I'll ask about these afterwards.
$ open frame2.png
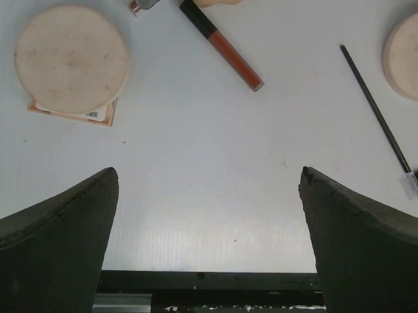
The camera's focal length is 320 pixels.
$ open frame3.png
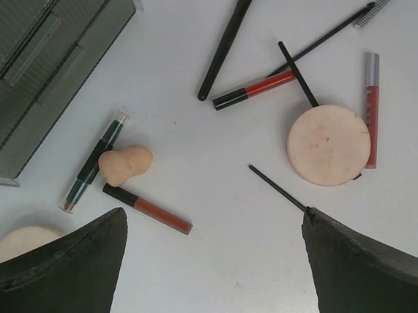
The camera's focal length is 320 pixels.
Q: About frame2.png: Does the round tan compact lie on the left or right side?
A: Left.
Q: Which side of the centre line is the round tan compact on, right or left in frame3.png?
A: Right.
